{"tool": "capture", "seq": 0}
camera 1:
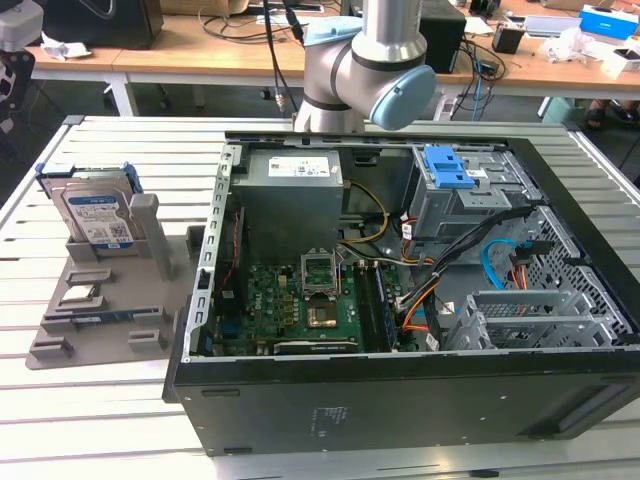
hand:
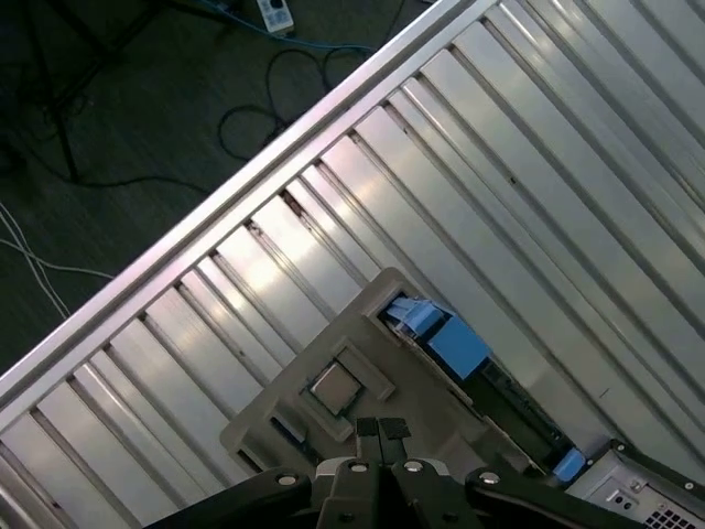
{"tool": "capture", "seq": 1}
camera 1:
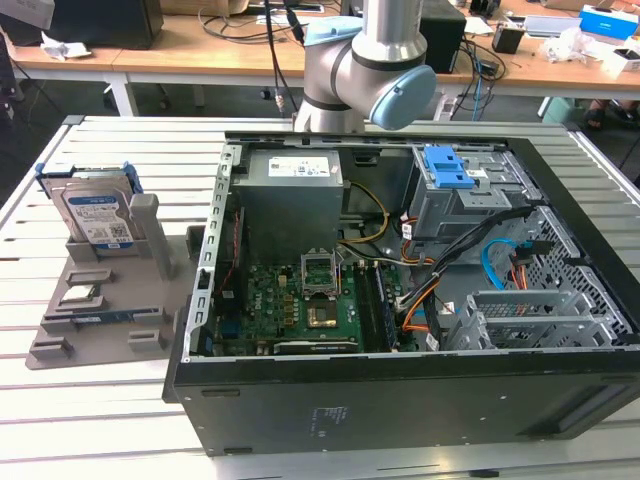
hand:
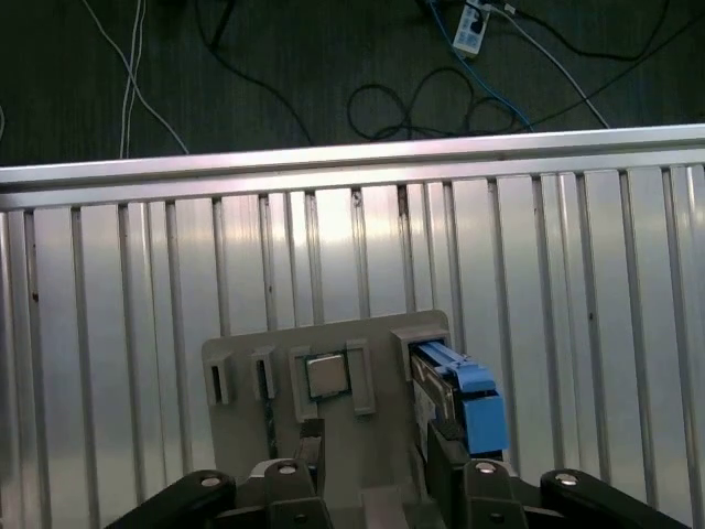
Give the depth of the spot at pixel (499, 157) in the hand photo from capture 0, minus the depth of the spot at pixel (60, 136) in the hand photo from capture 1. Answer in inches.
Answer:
-32.2 inches
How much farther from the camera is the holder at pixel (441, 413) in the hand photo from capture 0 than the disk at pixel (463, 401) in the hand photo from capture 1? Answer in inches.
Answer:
6.0 inches
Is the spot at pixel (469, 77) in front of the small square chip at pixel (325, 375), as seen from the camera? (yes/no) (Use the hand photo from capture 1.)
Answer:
no
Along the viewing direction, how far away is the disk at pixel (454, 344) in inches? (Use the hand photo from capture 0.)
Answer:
approximately 8.6 inches
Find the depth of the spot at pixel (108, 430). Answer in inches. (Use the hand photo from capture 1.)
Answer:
approximately 14.4 inches
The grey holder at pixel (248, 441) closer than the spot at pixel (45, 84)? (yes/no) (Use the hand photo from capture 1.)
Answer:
yes
